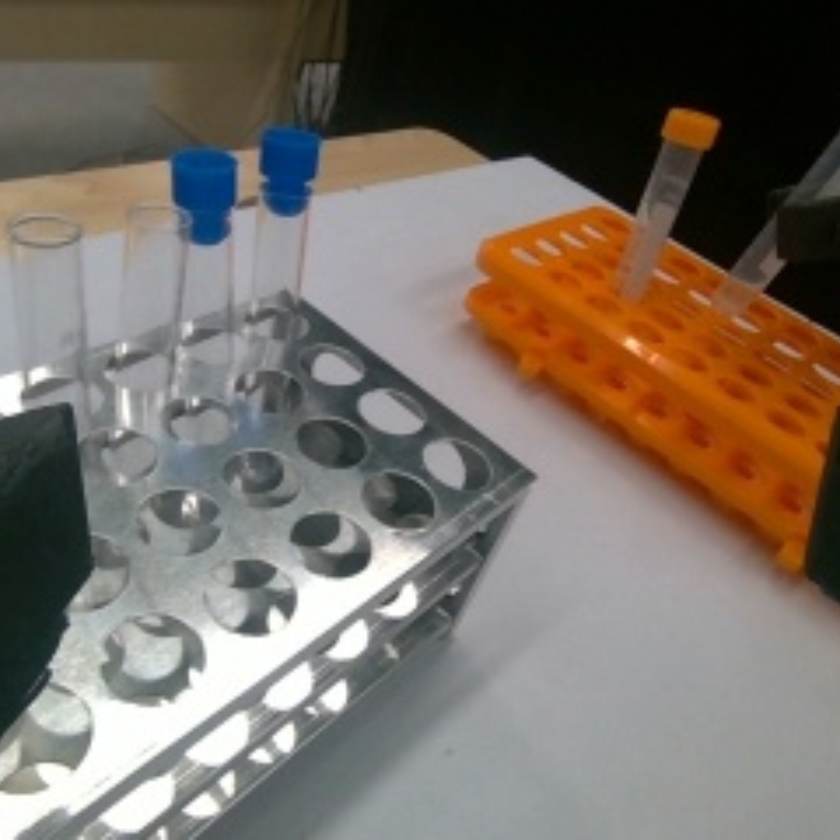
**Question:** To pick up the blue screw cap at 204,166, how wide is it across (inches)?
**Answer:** 0.6in

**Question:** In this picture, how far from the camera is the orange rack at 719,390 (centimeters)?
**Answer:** 31.3cm

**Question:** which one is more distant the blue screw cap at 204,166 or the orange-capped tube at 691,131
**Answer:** the orange-capped tube

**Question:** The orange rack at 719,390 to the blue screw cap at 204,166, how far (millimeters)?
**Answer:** 233mm

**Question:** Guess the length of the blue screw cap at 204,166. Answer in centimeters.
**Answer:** 2.2cm

